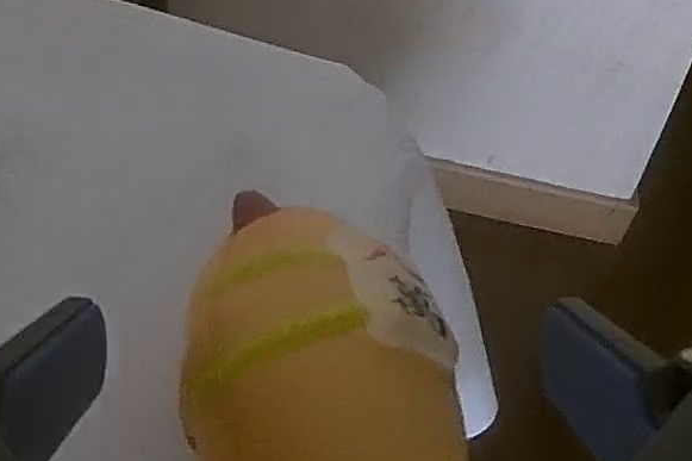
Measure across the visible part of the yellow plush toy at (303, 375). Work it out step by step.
Physical size ≈ 4.5 cm
Opposite edges: (180, 375), (455, 375)
Apparent size = 455 - 180 = 275 px
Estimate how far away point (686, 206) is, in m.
1.273
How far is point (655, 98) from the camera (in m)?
1.035
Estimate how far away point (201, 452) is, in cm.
13.2
